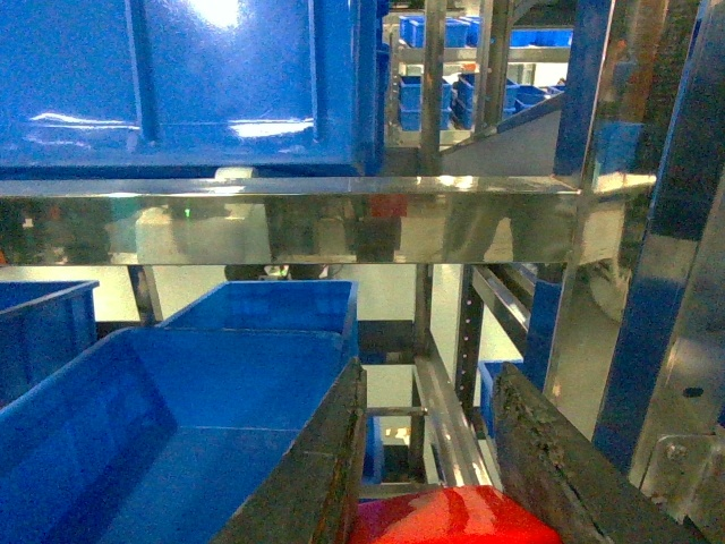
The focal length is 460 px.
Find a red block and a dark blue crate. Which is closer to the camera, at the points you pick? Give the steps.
Red block: at (453, 519), depth ≈ 7.2 cm
Dark blue crate: at (171, 419), depth ≈ 69.0 cm
Compare the depths: 7.2 < 69.0
Answer: red block
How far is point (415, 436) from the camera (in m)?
1.066
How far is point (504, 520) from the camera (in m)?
0.073
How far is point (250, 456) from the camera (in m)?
0.639
